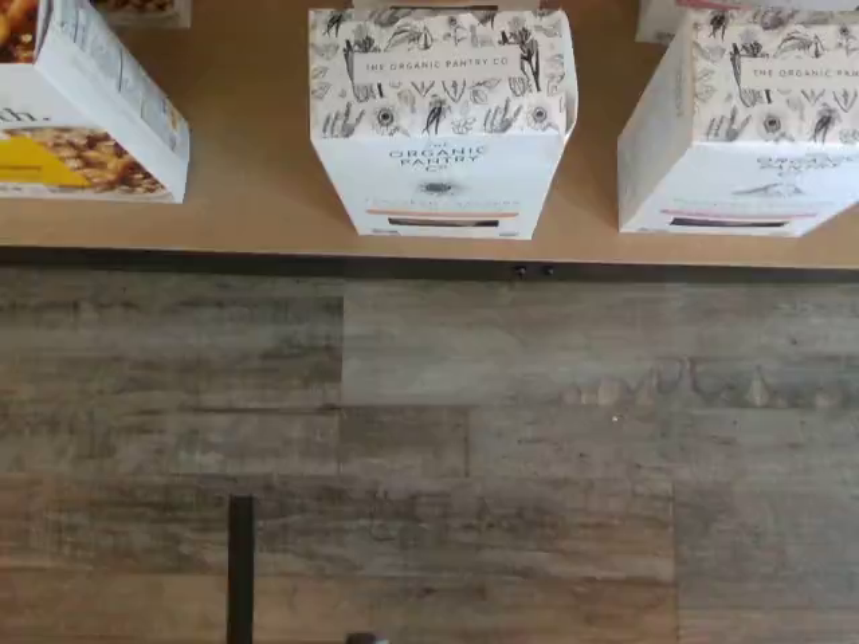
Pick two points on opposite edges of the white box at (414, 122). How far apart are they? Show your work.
Actual span ≈ 12.3 cm
Opposite edges: (310, 121), (574, 126)
Span in the image = √((574 - 310)² + (126 - 121)²) = 264 px
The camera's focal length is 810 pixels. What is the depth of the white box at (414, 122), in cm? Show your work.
Distance = focal length × actual span / span in the image = 810 × 12.3 / 264 = 37.7 cm
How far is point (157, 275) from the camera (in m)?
0.631
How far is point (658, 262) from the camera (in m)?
0.554
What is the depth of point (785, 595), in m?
0.585
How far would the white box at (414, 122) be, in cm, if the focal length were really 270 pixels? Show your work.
Distance = focal length × actual span / span in the image = 270 × 12.3 / 264 = 12.6 cm
